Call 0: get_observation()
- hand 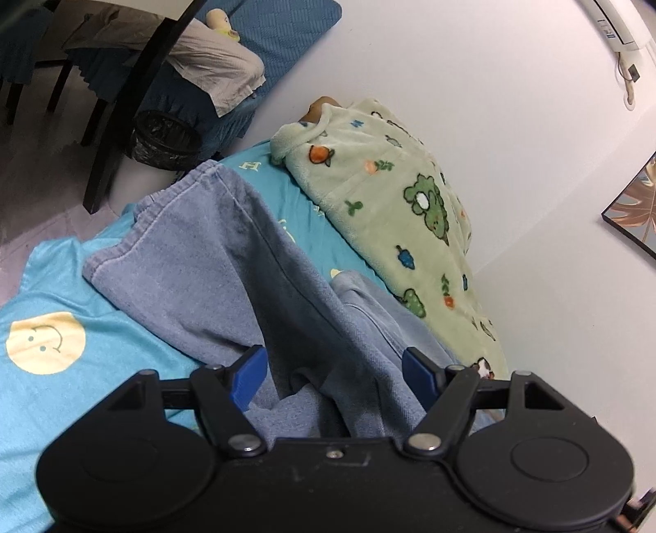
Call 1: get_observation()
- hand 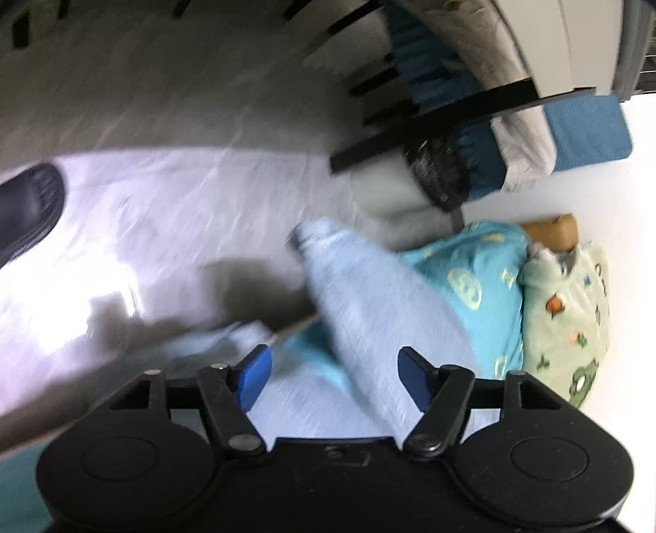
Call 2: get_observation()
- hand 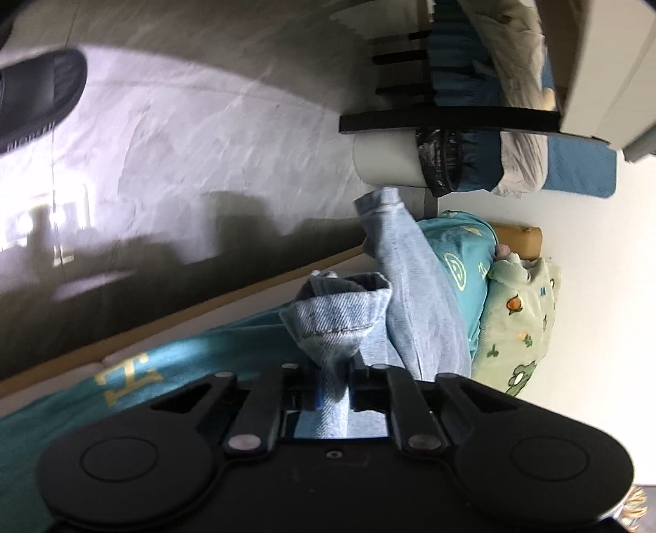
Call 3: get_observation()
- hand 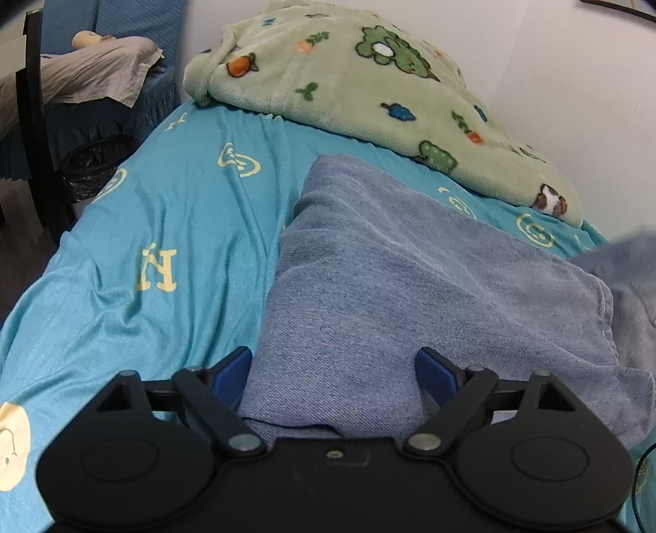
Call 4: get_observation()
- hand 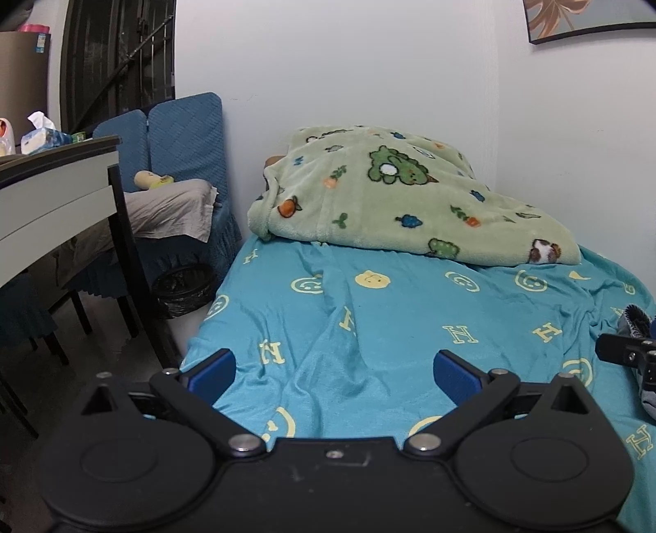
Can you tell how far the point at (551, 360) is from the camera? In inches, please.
14.2 inches.

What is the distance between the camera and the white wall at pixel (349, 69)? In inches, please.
40.5 inches.

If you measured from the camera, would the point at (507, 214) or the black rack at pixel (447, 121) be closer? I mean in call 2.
The black rack at pixel (447, 121).

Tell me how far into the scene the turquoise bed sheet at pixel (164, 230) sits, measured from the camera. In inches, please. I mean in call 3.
8.9 inches.

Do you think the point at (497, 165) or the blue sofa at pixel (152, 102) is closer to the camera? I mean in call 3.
The point at (497, 165).

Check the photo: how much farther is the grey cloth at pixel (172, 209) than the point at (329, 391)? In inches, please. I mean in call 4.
19.1 inches.

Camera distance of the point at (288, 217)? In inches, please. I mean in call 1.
25.8 inches.

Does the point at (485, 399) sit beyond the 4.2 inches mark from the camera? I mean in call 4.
Nope.

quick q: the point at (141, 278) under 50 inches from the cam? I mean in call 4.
Yep.

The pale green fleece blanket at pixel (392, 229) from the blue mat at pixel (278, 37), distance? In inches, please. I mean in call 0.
33.1 inches.

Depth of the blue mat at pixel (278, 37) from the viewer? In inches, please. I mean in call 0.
32.0 inches.

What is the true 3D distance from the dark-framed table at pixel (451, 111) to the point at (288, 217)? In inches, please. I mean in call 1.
16.2 inches.

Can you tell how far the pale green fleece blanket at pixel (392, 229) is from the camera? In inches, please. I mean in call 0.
25.4 inches.

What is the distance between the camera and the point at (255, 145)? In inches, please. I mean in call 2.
20.8 inches.

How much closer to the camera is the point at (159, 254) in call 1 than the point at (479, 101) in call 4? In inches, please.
24.9 inches.

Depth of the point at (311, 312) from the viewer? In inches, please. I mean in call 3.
5.4 inches.

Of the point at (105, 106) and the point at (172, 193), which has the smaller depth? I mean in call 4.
The point at (172, 193).

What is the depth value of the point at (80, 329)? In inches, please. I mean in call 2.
12.6 inches.

